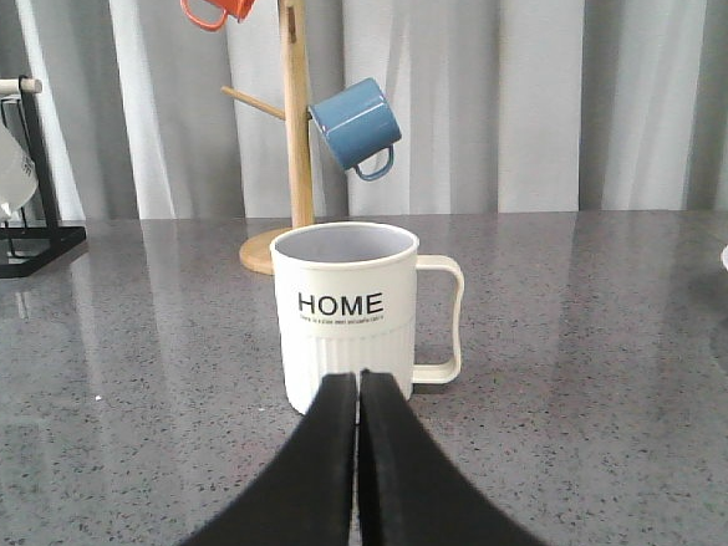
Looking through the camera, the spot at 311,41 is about 72.5 cm away.
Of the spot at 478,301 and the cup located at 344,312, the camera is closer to the cup located at 344,312.
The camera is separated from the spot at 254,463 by 31.7 cm.
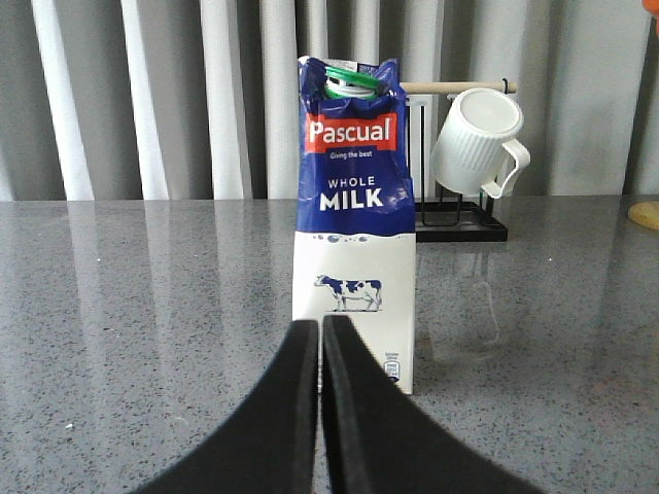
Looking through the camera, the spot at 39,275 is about 49.8 cm away.
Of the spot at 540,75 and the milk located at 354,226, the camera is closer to the milk located at 354,226.
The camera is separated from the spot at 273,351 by 36.4 cm.
